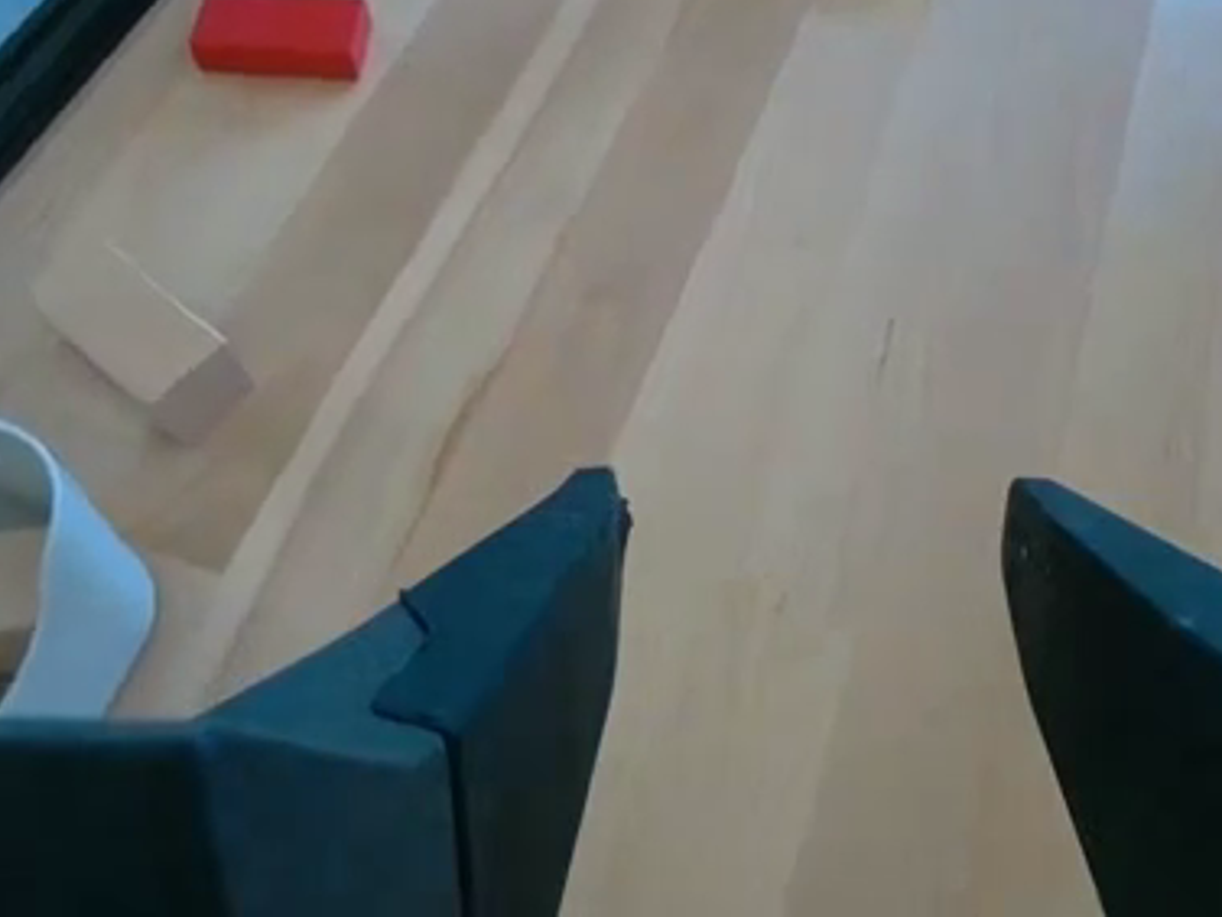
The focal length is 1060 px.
The nearer to the camera, of the red block at 268,34 and the plain tan wooden block at 138,333, is the plain tan wooden block.
Side to side, the width of the plain tan wooden block at 138,333 is about 3 centimeters.
The actual length of the plain tan wooden block at 138,333 is close to 7 centimeters.
